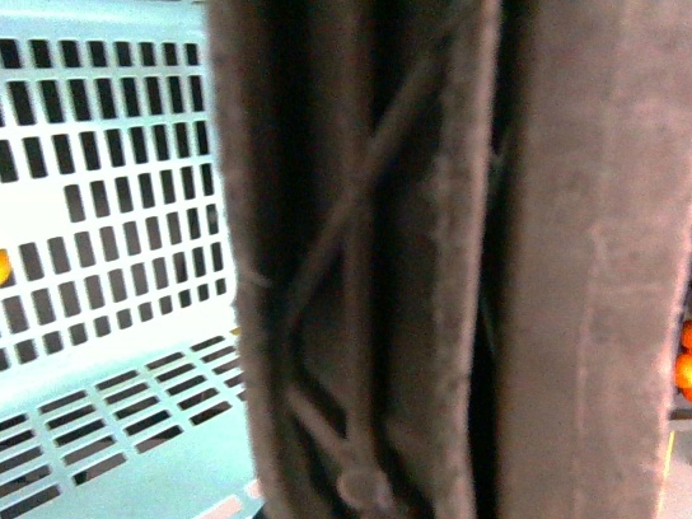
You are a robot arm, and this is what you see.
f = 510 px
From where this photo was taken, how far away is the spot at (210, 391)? 33.8 cm
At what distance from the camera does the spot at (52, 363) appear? 29.7 cm
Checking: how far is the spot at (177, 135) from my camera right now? 31.1 cm
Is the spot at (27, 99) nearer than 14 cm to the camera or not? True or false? False
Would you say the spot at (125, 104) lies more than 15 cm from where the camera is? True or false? True
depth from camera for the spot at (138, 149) 29.5 cm
